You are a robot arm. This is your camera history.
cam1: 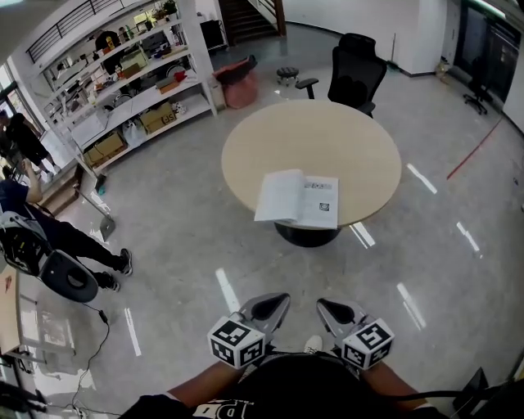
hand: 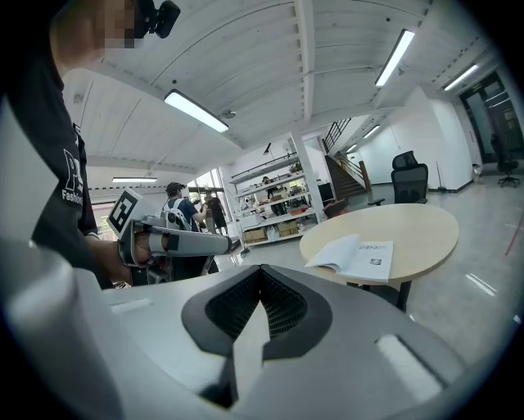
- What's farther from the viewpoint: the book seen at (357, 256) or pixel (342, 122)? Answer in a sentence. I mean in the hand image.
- Pixel (342, 122) is further.
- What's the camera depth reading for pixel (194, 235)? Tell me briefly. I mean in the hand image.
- 14 centimeters or so.
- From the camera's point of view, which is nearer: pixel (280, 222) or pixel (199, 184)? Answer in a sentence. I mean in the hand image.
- It looks like pixel (280, 222) is nearer.
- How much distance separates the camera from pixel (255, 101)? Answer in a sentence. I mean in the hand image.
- Pixel (255, 101) sits about 186 centimeters away.
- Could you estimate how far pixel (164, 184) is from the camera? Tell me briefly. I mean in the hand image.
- 410 centimeters.
